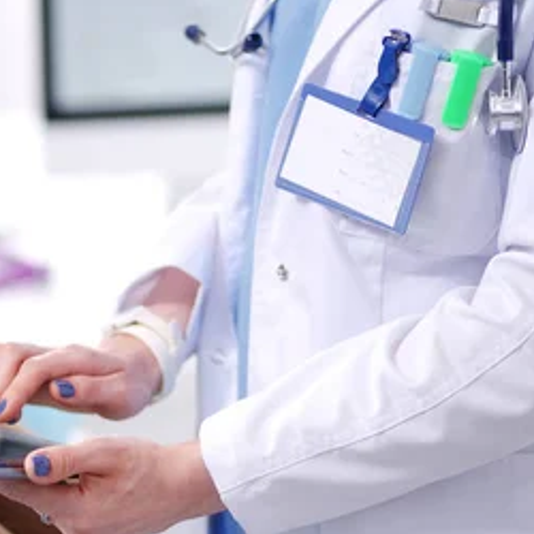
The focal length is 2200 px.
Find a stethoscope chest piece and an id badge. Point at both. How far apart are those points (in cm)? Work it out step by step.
Stethoscope chest piece: at (509, 112), depth ≈ 135.0 cm
Id badge: at (355, 159), depth ≈ 141.3 cm
Offset in the image plane ≈ 8.8 cm
Depth offset = 141.3 - 135.0 = 6.3 cm
Total distance = √(offset in the image plane² + depth offset²) = √(8.8² + 6.3²) = 10.8 cm
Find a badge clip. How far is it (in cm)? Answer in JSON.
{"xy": [385, 71], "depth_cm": 140.3}
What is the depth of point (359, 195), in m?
1.41
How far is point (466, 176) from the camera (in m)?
1.39
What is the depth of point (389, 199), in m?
1.40
